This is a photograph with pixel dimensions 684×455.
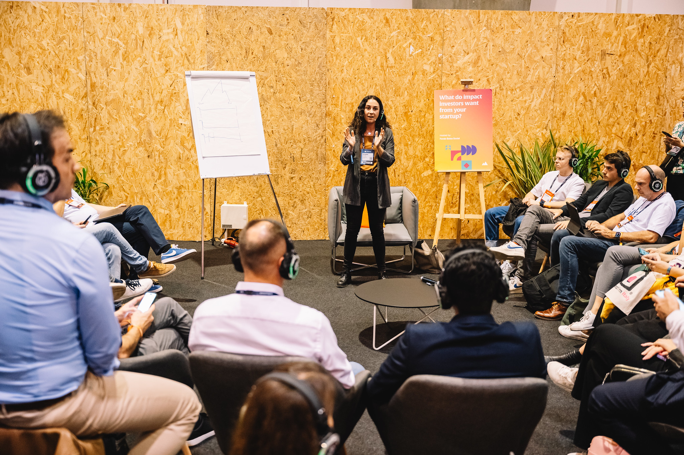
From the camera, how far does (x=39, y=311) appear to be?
4.45 feet

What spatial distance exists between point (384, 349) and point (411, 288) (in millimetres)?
438

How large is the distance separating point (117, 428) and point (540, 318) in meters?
3.09

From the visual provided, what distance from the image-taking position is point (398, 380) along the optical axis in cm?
157

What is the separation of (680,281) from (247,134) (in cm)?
369

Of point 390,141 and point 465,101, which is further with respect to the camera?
point 465,101

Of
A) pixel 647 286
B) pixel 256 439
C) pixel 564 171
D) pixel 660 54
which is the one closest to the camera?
pixel 256 439

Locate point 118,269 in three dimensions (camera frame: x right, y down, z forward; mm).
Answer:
(-1618, 306, 3660)

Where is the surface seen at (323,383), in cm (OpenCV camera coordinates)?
(-4, 30, 97)

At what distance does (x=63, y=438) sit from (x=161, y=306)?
861mm

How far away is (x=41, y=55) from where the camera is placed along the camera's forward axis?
18.4ft

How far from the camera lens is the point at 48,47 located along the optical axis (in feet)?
18.4

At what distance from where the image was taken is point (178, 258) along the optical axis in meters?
4.41

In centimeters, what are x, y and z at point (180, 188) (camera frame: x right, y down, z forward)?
(-189, -45, 594)

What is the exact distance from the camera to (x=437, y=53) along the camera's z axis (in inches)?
231

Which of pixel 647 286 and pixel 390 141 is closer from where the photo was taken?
pixel 647 286

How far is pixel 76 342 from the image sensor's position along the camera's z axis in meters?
1.44

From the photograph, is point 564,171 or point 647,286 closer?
point 647,286

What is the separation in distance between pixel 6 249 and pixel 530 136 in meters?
5.77

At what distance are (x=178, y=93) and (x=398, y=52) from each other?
2.55m

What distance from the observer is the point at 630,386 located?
1.76m

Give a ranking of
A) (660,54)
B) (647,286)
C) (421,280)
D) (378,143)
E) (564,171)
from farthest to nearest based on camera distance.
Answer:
(660,54), (564,171), (378,143), (421,280), (647,286)

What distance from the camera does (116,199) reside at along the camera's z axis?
5.92 meters
